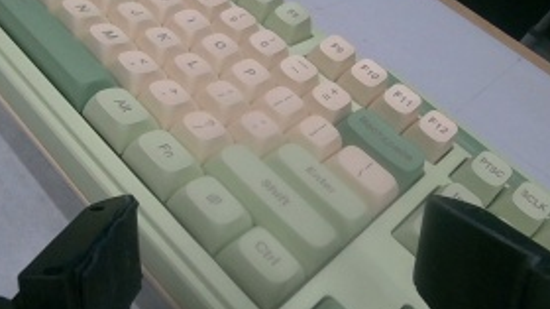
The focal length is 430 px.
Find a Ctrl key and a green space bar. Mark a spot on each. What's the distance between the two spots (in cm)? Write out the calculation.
Ctrl key: at (258, 262), depth ≈ 12.3 cm
Green space bar: at (59, 54), depth ≈ 15.1 cm
Gap across the image ≈ 9.9 cm
Depth gap = 15.1 − 12.3 = 2.8 cm
Distance = √(gap across the image² + depth gap²) = √(9.9² + 2.8²) = 10.3 cm
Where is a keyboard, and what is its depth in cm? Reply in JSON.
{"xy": [207, 107], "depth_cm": 15.9}
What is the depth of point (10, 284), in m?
0.127
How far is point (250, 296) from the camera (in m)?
0.123
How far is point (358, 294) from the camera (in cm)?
13.2
